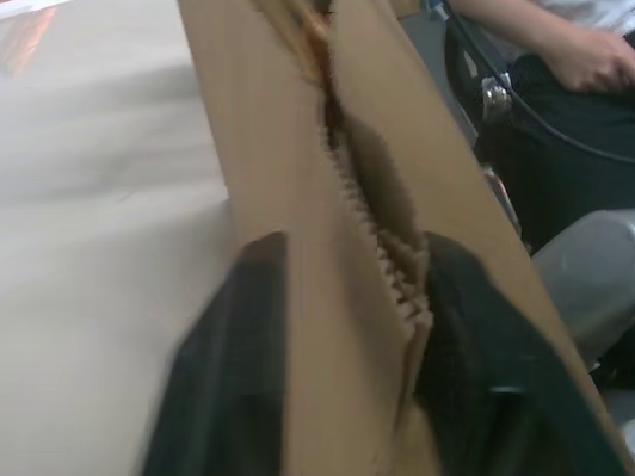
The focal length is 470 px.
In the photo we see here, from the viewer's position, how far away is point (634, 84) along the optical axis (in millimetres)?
705

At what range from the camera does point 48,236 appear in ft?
0.99

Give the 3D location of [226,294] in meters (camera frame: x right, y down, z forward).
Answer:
(-0.014, 0.009, 0.073)

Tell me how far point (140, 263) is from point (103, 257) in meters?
0.03

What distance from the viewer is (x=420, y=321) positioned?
6.8 cm

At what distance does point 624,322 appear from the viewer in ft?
1.19

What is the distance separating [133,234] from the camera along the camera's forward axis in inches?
11.38

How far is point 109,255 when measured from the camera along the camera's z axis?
279 millimetres

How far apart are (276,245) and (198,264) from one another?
194mm

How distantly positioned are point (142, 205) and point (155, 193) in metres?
0.01

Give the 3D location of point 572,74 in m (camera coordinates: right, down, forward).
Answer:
(0.388, -0.250, 0.720)

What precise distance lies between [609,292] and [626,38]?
577 mm

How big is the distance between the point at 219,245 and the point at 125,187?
10.0cm

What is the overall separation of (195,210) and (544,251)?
31.2cm

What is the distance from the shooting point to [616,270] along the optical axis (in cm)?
35.0

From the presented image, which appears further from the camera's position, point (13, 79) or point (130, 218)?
point (13, 79)

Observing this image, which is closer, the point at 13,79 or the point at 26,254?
the point at 26,254

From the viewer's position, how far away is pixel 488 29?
30.38 inches

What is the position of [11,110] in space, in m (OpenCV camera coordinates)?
(-0.295, -0.123, 0.438)

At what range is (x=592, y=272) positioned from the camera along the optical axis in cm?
37.0
